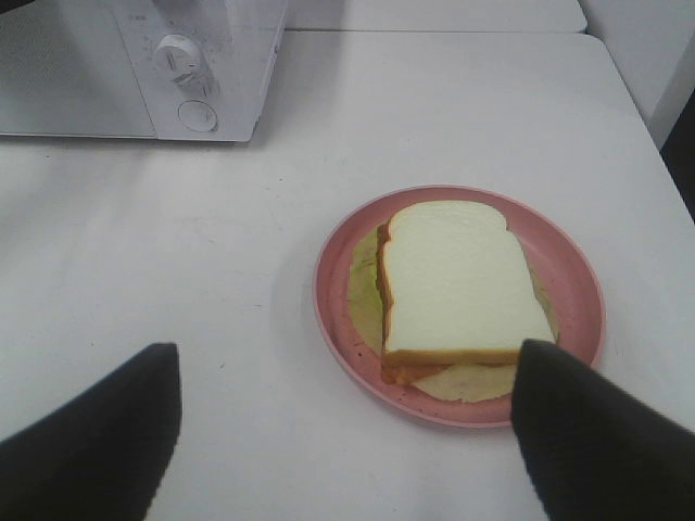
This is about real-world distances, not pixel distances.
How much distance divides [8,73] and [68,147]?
0.291 feet

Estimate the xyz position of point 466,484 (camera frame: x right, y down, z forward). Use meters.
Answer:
(0.073, 0.151, 0.337)

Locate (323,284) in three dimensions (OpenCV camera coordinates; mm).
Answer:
(-19, 35, 415)

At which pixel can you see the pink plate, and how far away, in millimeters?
(337, 261), 432 millimeters

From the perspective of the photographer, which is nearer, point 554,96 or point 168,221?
point 168,221

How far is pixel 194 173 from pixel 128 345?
0.613 ft

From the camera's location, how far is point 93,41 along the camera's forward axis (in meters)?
0.45

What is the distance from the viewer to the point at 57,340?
40.7 cm

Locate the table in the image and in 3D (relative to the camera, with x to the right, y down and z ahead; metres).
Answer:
(164, 240), at (-0.158, 0.001, 0.469)

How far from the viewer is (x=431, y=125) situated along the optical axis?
0.57 m

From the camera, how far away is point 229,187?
510 millimetres

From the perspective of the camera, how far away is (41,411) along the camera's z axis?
1.216ft

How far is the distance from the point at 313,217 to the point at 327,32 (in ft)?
1.06

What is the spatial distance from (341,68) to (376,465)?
17.87 inches

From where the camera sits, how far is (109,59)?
0.46 m

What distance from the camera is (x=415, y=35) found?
0.69 metres

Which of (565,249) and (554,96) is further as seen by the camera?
(554,96)

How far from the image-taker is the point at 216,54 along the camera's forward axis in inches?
17.89

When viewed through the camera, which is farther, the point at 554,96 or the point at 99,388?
the point at 554,96
